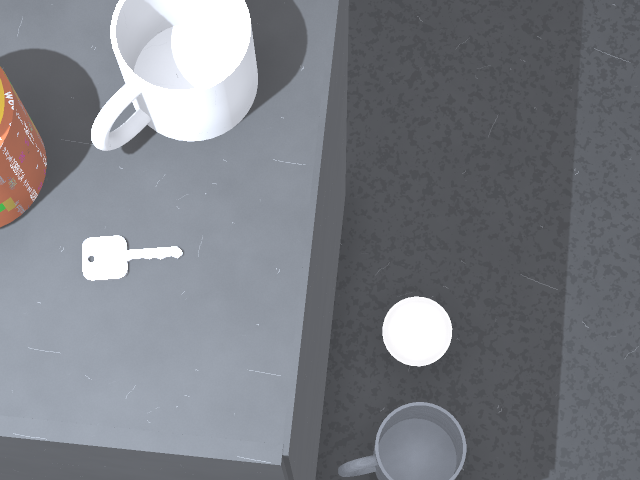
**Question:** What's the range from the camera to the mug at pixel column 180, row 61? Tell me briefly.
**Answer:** Approximately 0.89 m.

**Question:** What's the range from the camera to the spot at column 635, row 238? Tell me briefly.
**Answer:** Approximately 1.51 m.

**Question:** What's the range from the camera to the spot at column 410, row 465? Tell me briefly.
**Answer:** Approximately 1.44 m.

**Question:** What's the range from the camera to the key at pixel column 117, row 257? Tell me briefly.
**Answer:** Approximately 0.86 m.

